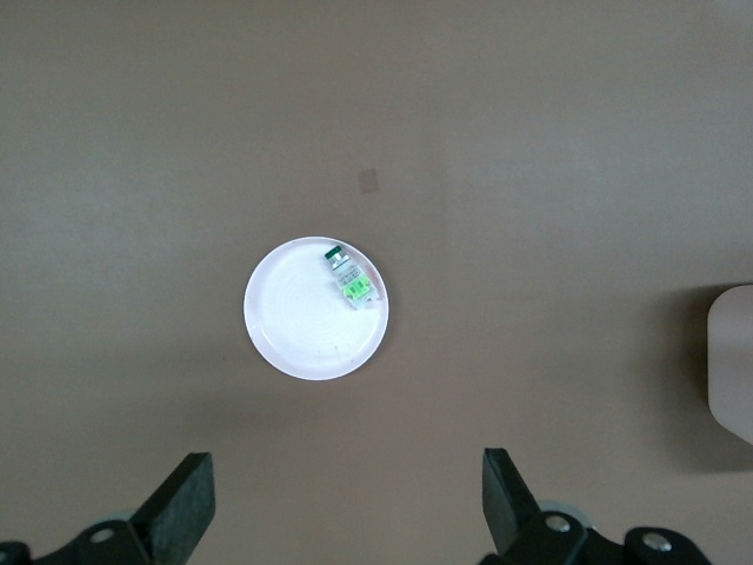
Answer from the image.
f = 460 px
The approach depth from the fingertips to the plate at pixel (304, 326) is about 43 cm.
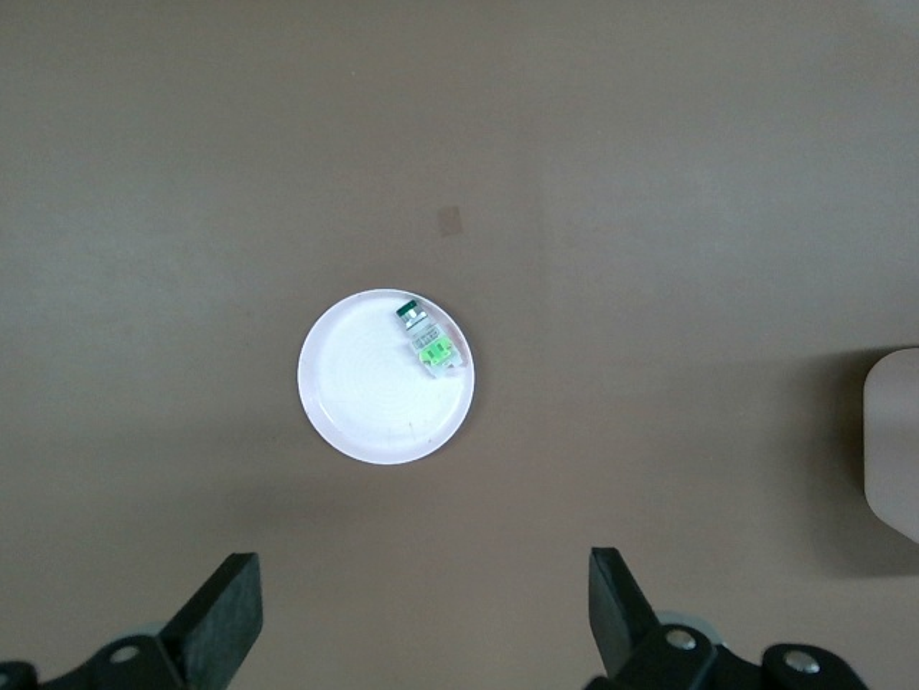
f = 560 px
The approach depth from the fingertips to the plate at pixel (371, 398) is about 43 cm.
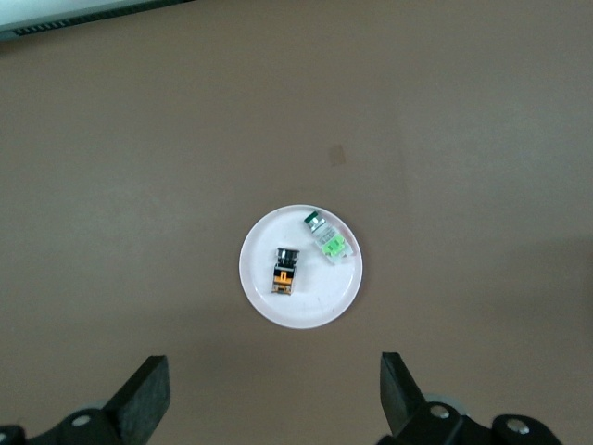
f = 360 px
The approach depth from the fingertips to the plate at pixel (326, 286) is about 38 cm.
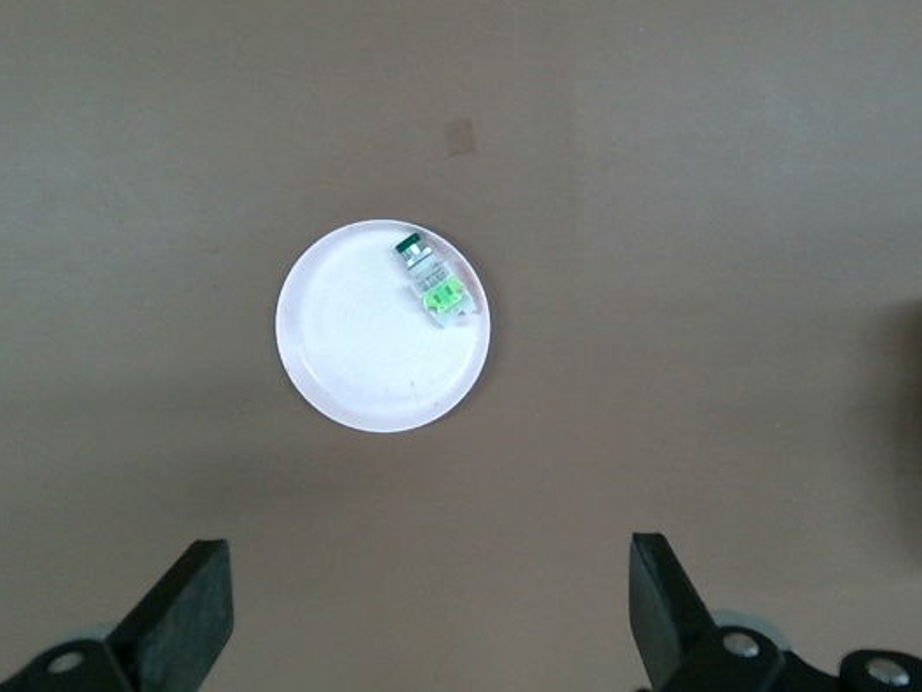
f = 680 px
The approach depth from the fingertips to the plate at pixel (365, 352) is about 43 cm.
